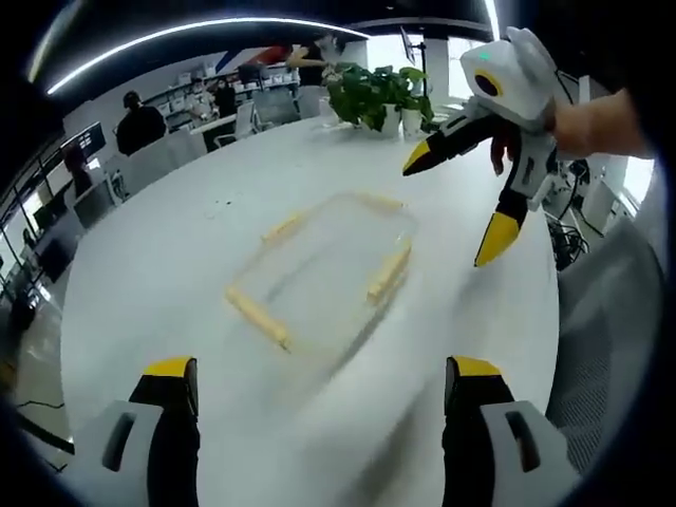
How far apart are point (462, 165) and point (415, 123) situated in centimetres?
25.8

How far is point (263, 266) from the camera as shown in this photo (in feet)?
0.899

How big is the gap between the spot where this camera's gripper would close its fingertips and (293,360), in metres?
0.081

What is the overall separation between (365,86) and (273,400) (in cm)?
76.4

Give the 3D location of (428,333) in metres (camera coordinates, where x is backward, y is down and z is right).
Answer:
(-0.192, 0.074, 0.092)

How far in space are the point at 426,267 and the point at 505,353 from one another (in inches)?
5.54

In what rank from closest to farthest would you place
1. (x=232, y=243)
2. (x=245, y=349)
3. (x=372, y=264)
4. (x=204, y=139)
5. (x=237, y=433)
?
(x=237, y=433), (x=245, y=349), (x=372, y=264), (x=232, y=243), (x=204, y=139)

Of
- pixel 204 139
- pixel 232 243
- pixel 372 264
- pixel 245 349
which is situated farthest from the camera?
pixel 204 139

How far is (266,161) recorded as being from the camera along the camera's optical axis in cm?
58.7

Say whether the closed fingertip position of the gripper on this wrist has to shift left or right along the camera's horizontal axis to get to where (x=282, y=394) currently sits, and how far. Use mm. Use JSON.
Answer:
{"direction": "left", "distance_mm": 40}

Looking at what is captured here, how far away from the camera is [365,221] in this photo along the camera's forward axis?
1.076 ft

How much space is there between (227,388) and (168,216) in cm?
44.8

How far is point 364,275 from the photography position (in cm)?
25.2

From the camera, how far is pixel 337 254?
281 mm

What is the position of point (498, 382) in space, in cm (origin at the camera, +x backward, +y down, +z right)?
(-6.6, 5.6, 7.3)

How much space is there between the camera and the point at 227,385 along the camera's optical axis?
165 mm

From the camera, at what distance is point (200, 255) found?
0.303m

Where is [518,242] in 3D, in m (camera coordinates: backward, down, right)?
(-0.270, -0.022, 0.303)

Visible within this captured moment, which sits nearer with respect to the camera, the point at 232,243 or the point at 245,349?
the point at 245,349

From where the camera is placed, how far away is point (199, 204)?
0.434m

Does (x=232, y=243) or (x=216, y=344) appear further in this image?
(x=232, y=243)

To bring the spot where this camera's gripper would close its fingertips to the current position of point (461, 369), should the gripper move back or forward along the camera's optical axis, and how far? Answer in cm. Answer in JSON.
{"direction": "back", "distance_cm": 3.8}

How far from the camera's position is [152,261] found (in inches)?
11.94

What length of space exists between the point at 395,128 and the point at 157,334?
836mm

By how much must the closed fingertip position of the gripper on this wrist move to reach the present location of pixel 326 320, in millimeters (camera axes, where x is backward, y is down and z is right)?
(-89, 13, -3)

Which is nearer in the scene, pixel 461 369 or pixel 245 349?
pixel 461 369

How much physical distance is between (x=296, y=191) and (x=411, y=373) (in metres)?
0.364
